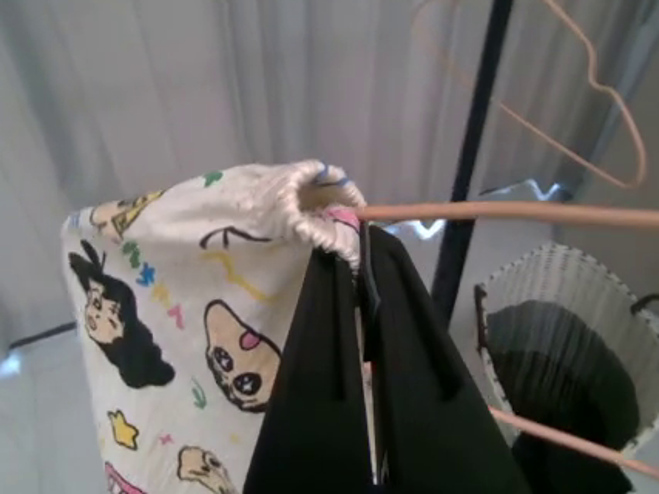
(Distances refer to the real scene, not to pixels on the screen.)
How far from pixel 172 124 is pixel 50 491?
36.09 inches

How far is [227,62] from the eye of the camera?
119.8cm

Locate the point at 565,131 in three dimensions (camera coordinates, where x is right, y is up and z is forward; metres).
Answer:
(0.886, 0.430, 1.917)

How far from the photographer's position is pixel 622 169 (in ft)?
5.106

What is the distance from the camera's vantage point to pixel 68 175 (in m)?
1.182

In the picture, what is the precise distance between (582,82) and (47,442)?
6.589 feet

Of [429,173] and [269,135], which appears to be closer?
[269,135]

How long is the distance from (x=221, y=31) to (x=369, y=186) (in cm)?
70.2

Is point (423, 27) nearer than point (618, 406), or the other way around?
point (618, 406)

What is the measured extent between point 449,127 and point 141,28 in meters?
0.979

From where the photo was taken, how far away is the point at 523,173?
2.028 m

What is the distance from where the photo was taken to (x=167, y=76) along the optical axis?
3.792 ft

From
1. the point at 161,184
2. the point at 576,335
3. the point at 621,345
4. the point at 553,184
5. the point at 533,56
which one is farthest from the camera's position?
the point at 553,184

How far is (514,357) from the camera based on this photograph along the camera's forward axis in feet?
4.113

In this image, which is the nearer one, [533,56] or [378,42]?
[378,42]

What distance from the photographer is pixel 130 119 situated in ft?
3.879

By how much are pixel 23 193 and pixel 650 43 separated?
1681mm

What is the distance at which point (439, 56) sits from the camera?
1.450 meters

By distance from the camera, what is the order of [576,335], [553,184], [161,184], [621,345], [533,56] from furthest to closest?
[553,184], [533,56], [161,184], [576,335], [621,345]

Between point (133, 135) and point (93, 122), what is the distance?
96 mm

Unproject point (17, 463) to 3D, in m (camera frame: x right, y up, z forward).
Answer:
(-0.756, -0.527, 1.171)

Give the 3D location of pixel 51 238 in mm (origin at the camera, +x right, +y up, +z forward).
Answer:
(-717, 22, 1269)

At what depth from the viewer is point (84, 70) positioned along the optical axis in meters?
1.066
